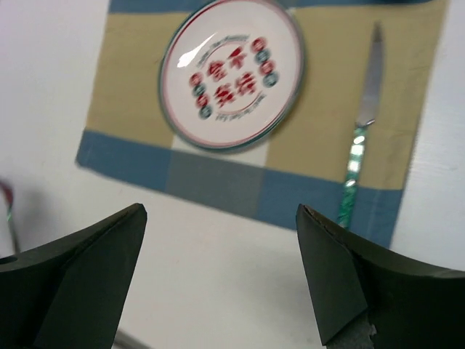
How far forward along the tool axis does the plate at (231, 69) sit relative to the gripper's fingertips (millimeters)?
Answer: 262
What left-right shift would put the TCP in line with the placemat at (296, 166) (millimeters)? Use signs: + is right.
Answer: 79
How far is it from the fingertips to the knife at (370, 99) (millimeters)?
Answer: 240
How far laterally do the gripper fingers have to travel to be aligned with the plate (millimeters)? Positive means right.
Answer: 3
